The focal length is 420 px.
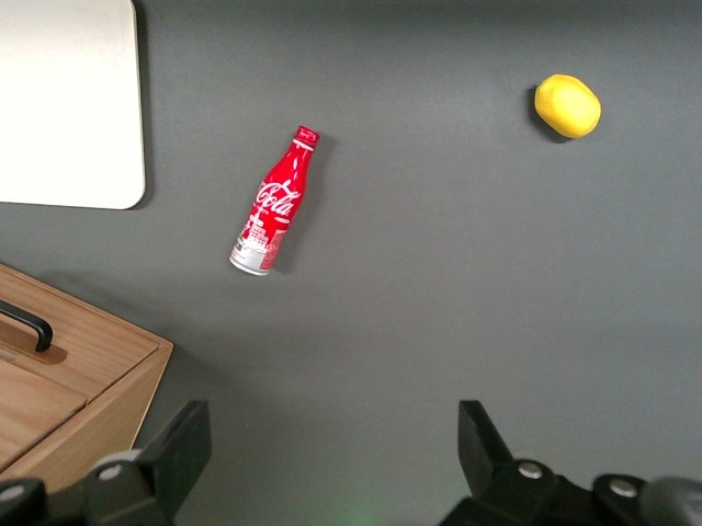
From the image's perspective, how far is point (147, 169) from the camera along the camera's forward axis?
539mm

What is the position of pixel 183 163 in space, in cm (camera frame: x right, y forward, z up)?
(-22.0, 53.7, 12.8)

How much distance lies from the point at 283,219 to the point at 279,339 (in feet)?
0.595

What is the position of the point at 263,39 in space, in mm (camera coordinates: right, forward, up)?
(-111, 504, 269)

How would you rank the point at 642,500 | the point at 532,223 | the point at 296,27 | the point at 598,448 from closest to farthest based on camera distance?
the point at 642,500 → the point at 296,27 → the point at 532,223 → the point at 598,448

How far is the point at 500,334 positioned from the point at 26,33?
2.320 ft

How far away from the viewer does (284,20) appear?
498 mm

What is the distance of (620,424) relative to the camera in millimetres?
606

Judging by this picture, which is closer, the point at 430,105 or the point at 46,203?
the point at 430,105

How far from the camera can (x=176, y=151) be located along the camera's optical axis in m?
0.534

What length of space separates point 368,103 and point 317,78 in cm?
6.8

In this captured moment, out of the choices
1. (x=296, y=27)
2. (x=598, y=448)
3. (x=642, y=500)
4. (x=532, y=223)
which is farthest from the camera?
(x=598, y=448)

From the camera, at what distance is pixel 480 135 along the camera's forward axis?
52.1 cm

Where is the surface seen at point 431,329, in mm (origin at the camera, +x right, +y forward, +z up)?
(103, 579, -90)

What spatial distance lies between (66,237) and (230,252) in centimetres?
22.4

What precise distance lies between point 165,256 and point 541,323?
517 millimetres

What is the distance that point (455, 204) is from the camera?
0.540 m

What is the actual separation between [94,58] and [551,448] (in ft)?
2.651

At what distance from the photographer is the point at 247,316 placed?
1.907 feet

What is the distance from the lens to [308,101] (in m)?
0.518

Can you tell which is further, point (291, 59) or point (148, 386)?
point (148, 386)

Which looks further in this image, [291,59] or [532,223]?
[532,223]

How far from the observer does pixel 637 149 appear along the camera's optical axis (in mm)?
521
